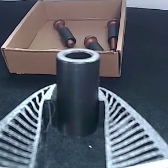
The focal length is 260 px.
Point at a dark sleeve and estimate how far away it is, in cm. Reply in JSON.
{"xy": [78, 88], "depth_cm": 11.6}
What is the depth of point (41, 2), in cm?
47.7
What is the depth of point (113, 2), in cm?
45.6
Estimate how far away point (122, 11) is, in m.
0.411
